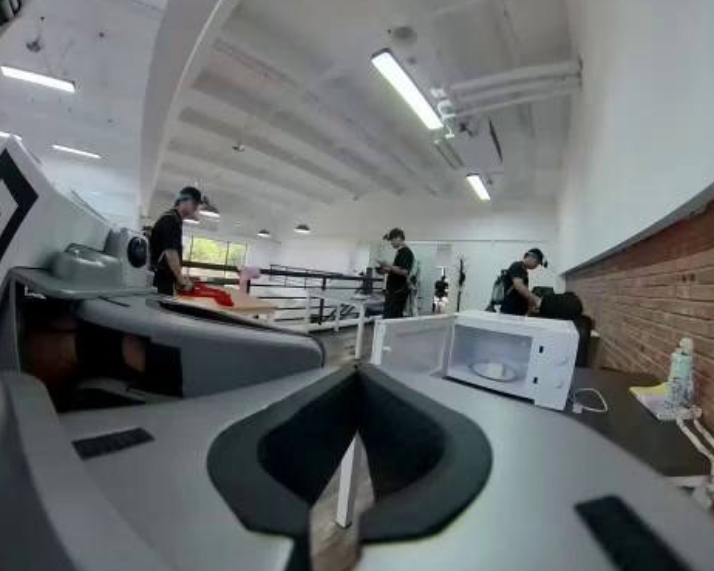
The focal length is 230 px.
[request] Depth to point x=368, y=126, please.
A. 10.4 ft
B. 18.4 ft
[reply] A
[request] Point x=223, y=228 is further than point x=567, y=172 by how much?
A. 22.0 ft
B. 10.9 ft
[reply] B
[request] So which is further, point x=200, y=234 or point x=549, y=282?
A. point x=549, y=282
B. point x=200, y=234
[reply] B
